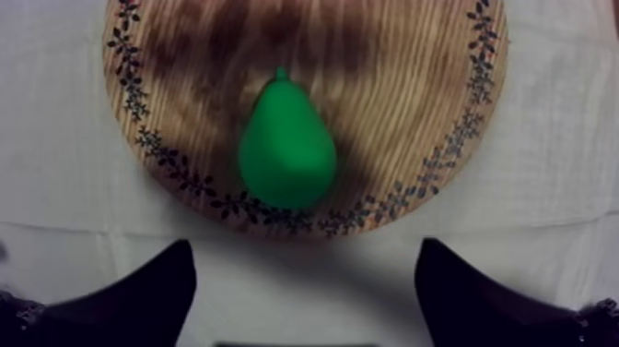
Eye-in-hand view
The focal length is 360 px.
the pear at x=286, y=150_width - 5.7 cm.
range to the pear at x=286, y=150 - 20.6 cm.
